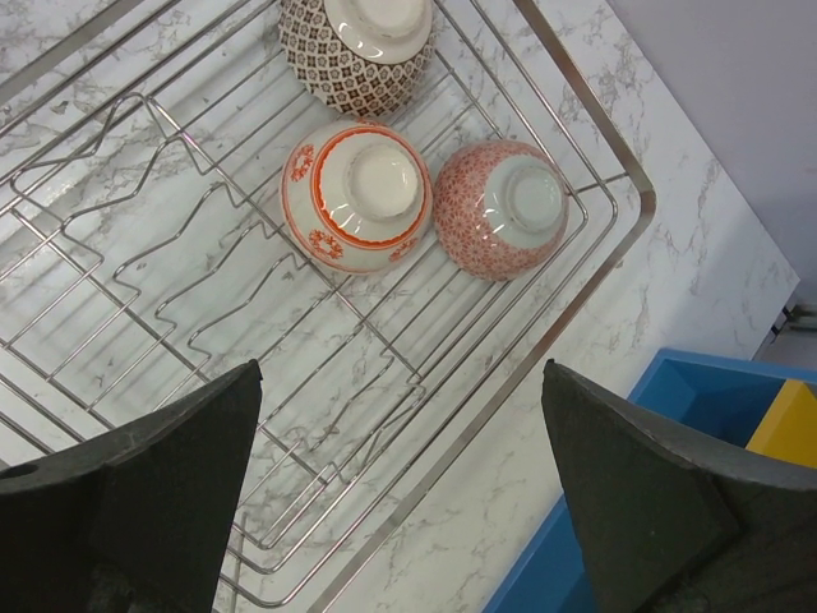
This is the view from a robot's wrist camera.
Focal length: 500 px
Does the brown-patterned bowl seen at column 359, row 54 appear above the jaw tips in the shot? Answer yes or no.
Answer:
yes
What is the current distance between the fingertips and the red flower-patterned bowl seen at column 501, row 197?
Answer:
241 mm
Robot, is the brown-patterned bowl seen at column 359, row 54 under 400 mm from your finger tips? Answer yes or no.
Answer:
yes
